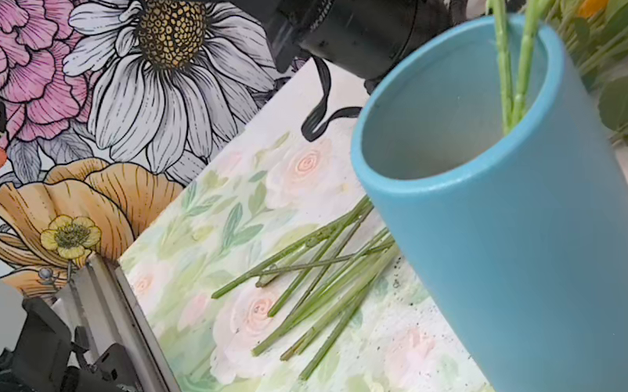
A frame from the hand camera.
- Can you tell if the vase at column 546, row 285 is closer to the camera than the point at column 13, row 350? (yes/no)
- yes
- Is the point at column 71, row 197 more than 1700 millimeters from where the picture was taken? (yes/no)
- no
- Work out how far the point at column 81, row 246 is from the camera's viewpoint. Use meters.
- 0.785 meters
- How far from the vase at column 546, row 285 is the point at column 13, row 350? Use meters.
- 0.394 meters
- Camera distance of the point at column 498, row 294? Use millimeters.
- 154 millimeters
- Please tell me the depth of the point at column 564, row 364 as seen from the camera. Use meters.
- 0.173 meters
